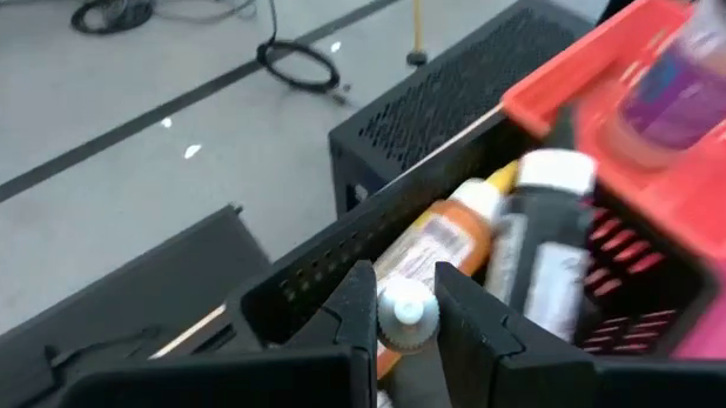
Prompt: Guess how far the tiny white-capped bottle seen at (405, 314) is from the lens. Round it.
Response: 8 cm

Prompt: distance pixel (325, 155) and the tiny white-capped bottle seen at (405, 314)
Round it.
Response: 119 cm

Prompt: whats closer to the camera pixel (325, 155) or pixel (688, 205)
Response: pixel (688, 205)

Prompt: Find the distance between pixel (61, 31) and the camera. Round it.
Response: 157 cm

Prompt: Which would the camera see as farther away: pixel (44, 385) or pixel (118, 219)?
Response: pixel (118, 219)

